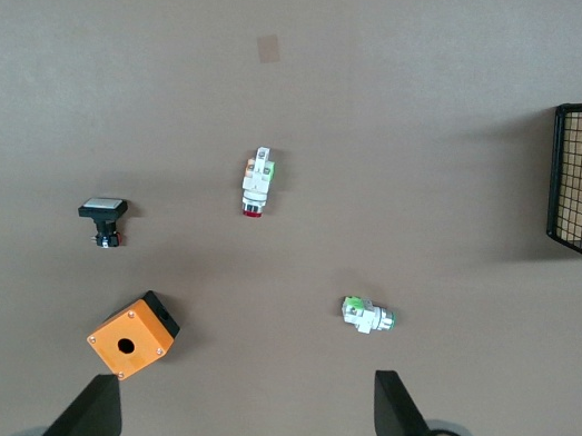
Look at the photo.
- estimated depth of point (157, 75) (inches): 19.9
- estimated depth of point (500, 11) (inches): 18.8
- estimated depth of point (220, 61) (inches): 19.7
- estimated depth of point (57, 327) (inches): 23.4
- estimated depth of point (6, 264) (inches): 22.6
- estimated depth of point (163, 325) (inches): 21.7
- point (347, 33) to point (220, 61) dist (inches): 5.8
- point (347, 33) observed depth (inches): 19.2
